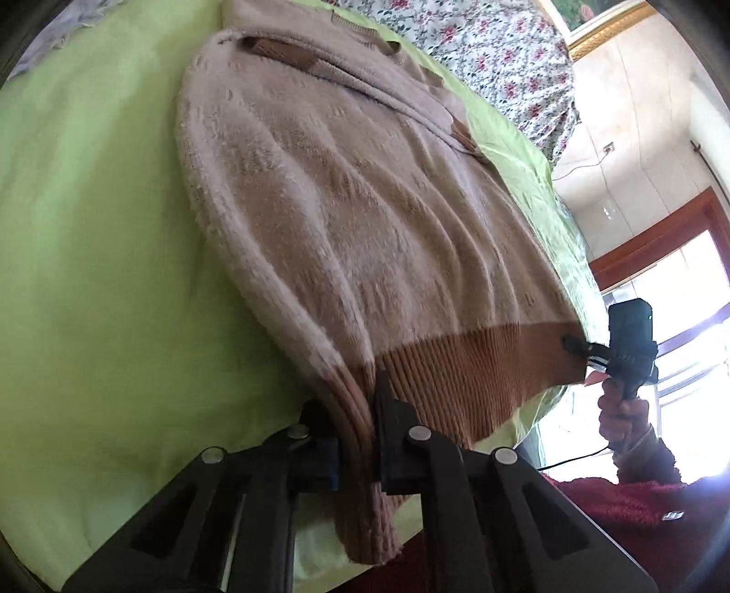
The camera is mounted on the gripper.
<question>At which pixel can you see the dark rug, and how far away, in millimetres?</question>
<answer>I don't see any dark rug in this image.</answer>
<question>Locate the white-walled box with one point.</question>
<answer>This image doesn't seem to have a white-walled box in it.</answer>
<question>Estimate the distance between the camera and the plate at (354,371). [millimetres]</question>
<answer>I can't spot any plate.</answer>
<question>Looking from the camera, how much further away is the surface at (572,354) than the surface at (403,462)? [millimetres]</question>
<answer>The surface at (572,354) is farther by 178mm.</answer>
